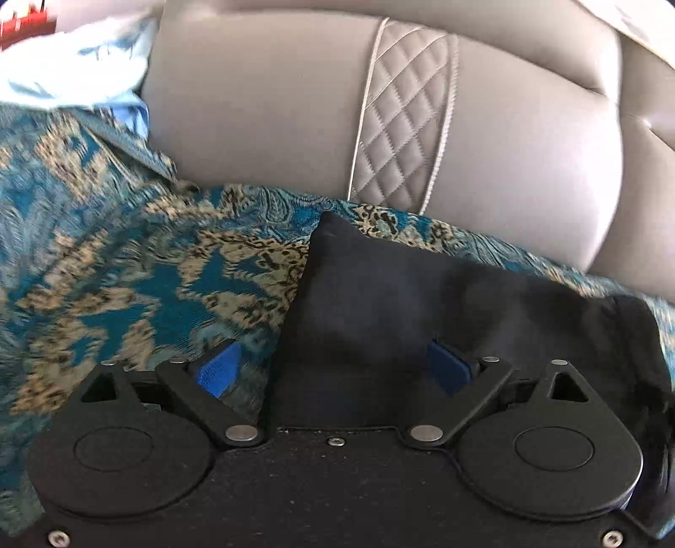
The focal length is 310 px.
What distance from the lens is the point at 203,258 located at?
0.775 ft

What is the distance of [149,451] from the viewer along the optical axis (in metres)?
0.048

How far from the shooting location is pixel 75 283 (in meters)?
0.204

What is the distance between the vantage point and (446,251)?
30.2 cm

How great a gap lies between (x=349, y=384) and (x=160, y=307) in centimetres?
13.6

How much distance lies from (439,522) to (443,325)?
0.145m

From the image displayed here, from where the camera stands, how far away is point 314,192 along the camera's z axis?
32.6 centimetres

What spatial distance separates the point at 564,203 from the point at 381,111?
239 mm

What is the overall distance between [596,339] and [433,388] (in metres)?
0.141

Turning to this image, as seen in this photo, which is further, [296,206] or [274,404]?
[296,206]

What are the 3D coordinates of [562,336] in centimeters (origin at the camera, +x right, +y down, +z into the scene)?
(15.5, 4.8, 17.2)

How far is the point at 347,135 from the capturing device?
295 mm

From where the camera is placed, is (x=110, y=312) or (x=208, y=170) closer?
(x=110, y=312)

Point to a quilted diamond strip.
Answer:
(404, 122)

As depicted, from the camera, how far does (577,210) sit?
29.8 centimetres

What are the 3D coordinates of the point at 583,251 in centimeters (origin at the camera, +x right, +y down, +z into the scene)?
(32.9, -2.0, 32.5)

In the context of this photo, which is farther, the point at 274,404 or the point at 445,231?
the point at 445,231

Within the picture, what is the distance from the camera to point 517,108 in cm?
26.4
